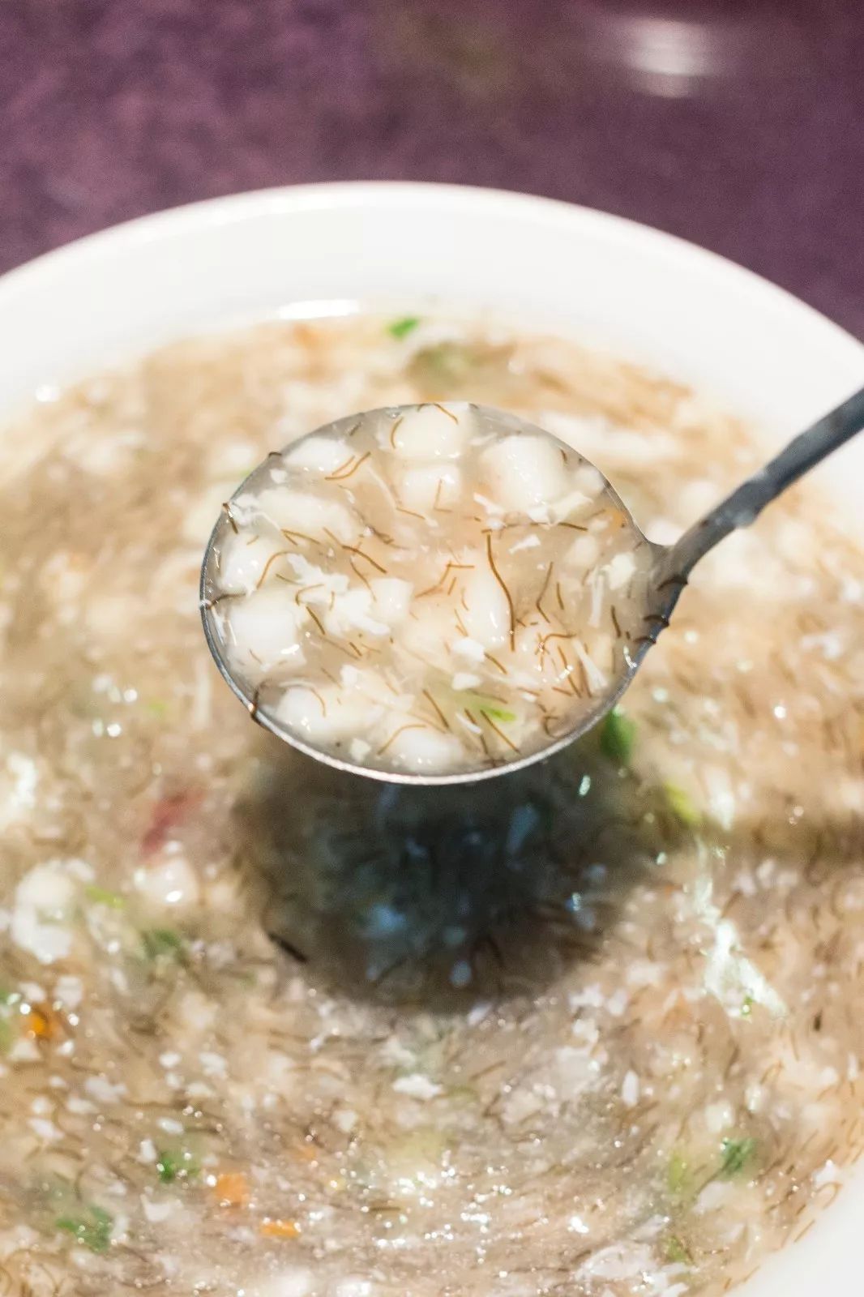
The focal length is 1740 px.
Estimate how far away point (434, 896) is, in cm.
38.9
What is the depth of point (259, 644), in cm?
32.3
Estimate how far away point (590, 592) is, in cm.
32.8
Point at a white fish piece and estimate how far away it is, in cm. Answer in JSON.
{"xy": [301, 514], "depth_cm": 33.3}
